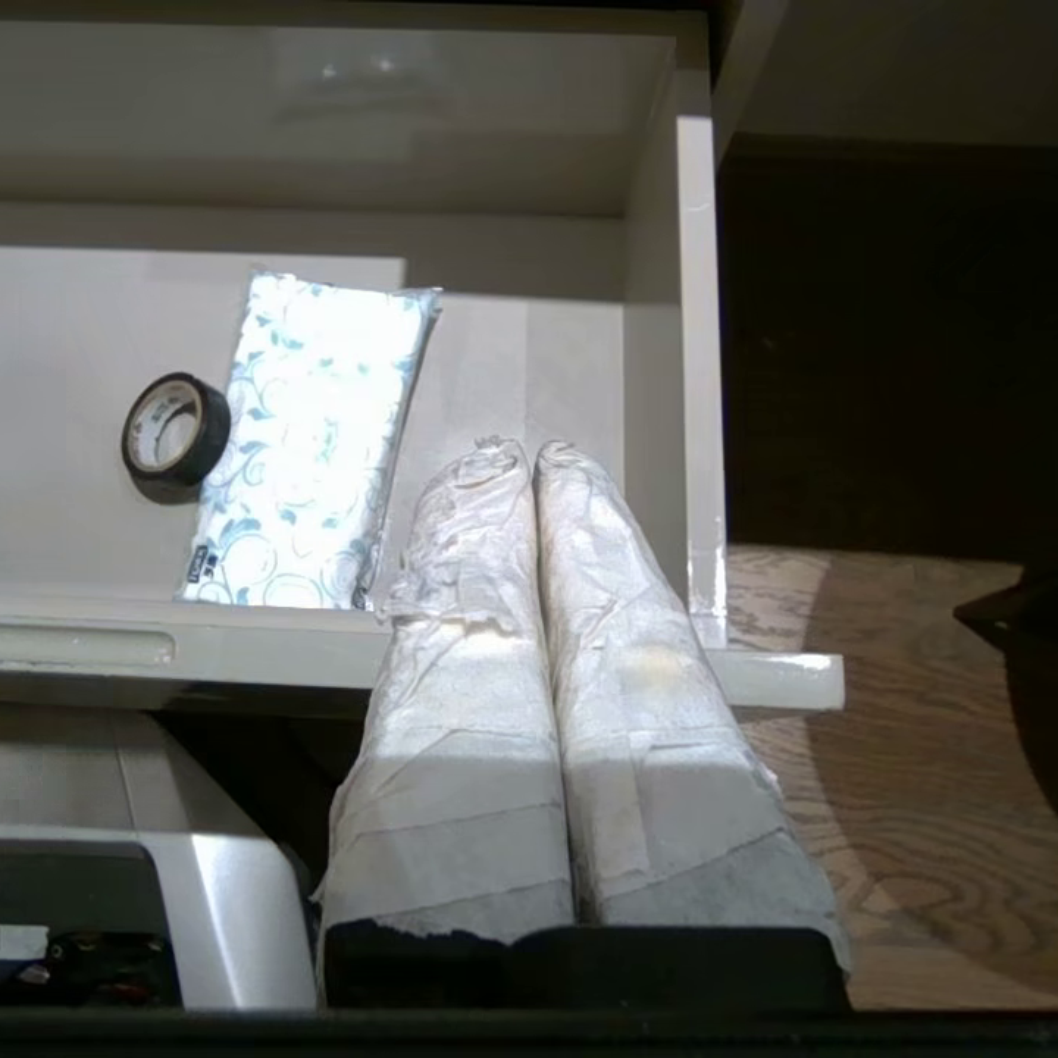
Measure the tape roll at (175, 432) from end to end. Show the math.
True span ≈ 7.1 cm
Opposite edges: (141, 490), (206, 382)
Apparent span = √((206 − 141)² + (490 − 382)²) = 126 px
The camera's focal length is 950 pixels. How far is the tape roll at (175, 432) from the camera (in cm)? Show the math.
Distance from the camera = focal length × true span ÷ apparent span = 950 × 7.1 ÷ 126 = 53.5 cm
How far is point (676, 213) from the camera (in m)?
0.414
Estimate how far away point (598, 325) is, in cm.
55.8
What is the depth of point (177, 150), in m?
0.524
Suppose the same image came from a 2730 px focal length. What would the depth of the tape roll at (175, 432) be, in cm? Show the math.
Distance from the camera = focal length × true span ÷ apparent span = 2730 × 7.1 ÷ 126 = 153.8 cm
